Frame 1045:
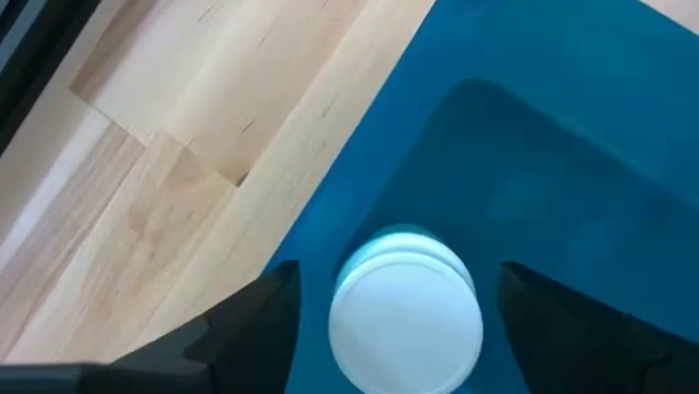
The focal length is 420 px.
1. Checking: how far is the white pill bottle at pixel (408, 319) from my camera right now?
0.091 m.
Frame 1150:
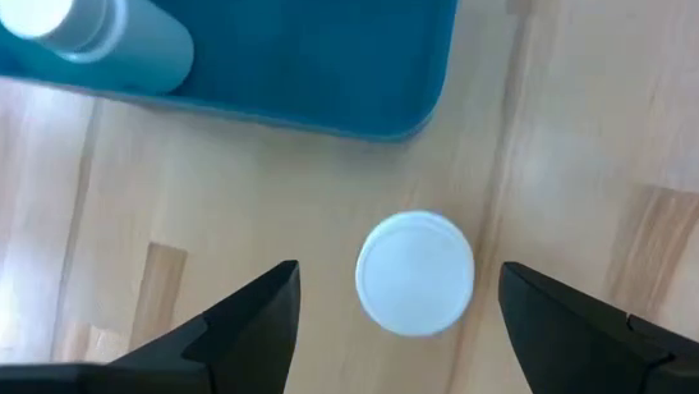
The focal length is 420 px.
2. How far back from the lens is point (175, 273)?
0.219 m.
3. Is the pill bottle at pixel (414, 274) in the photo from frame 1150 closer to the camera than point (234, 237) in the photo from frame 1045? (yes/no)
Yes.
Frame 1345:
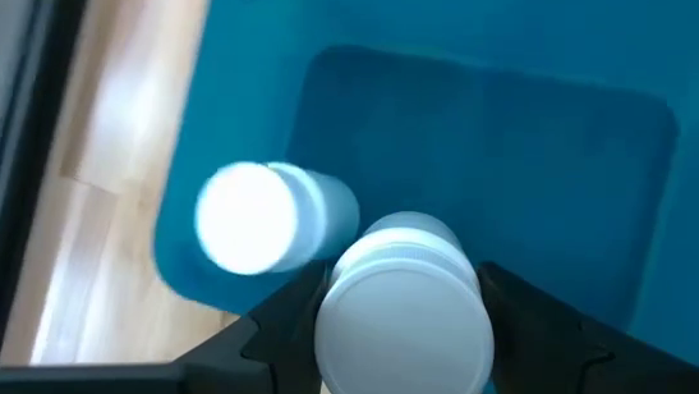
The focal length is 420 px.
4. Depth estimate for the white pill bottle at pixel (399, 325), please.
0.077 m.
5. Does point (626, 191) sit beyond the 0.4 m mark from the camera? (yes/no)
No.
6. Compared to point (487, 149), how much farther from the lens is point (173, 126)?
0.045 m.
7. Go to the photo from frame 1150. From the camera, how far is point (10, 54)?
0.172 m.
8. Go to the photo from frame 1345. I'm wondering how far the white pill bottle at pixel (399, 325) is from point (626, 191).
0.137 m.
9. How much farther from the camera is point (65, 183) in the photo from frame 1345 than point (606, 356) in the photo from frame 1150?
0.176 m.
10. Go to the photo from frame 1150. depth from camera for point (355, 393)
0.198 m.
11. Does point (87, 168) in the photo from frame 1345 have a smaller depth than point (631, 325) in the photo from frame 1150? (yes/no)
No.
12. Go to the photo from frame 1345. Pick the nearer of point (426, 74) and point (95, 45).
Point (426, 74).
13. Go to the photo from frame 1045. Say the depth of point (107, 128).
0.179 m.
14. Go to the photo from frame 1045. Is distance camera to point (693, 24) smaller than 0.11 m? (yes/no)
No.
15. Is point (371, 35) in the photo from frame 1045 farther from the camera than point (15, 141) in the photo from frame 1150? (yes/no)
No.
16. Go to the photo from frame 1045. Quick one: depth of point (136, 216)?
0.177 m.
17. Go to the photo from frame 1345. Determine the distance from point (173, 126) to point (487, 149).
0.161 m.
